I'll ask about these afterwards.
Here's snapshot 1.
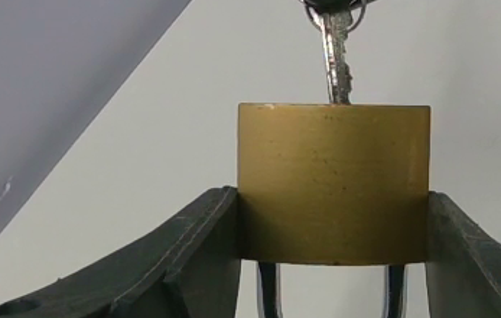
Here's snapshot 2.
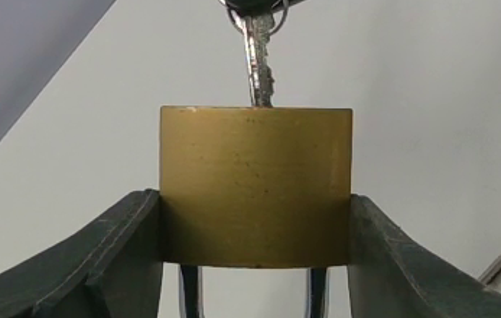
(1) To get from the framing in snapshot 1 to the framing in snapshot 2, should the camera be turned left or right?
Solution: right
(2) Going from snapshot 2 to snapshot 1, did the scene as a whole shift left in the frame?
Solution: no
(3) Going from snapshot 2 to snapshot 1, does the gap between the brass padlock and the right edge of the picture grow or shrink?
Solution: shrink
